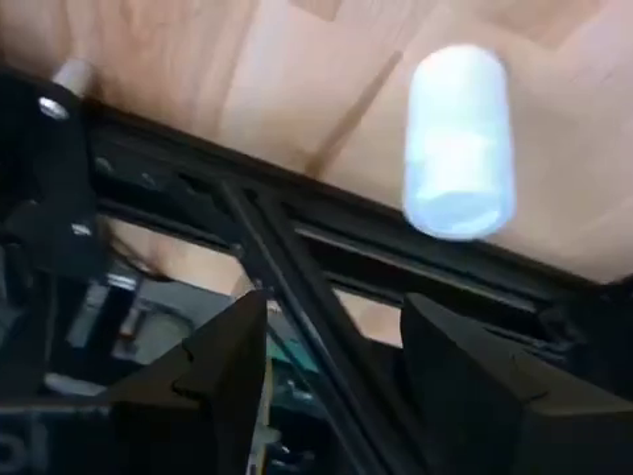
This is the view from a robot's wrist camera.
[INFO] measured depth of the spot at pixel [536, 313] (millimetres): 260
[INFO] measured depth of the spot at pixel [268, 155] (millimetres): 217
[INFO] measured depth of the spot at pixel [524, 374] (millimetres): 65
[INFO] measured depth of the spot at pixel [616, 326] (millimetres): 250
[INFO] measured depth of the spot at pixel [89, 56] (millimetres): 181
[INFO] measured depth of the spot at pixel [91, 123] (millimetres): 192
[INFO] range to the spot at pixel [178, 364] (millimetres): 68
